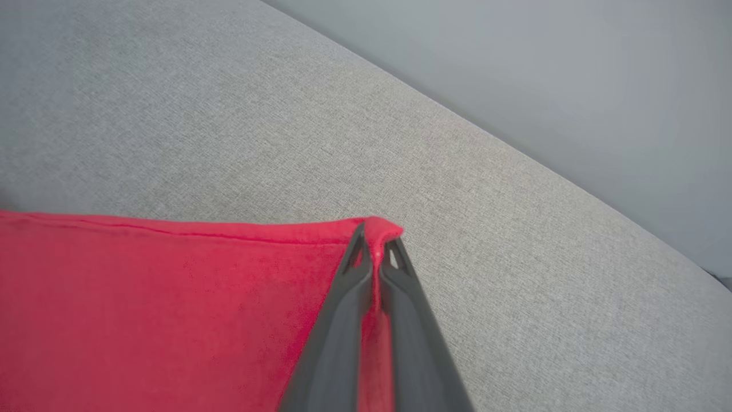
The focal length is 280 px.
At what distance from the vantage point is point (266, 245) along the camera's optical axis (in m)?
0.185

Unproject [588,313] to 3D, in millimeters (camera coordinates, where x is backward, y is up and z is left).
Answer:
(-216, -87, -176)

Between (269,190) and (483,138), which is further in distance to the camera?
(483,138)

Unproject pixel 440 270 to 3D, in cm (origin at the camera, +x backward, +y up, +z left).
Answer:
(-20.9, -5.0, -5.6)

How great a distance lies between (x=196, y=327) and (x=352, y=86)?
22.9 centimetres

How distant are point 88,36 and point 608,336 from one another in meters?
0.515

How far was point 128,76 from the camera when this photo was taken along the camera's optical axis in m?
0.232

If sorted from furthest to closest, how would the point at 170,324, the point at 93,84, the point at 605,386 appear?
the point at 93,84, the point at 605,386, the point at 170,324

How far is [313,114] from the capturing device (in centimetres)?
24.4

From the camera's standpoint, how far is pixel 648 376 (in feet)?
0.672

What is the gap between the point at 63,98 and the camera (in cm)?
21.8

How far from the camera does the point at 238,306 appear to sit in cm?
16.7

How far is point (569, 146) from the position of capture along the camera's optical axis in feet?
0.989

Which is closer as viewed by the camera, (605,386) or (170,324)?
(170,324)

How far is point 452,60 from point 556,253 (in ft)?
0.752

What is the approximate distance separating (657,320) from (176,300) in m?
0.367

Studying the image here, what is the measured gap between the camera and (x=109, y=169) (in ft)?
0.662
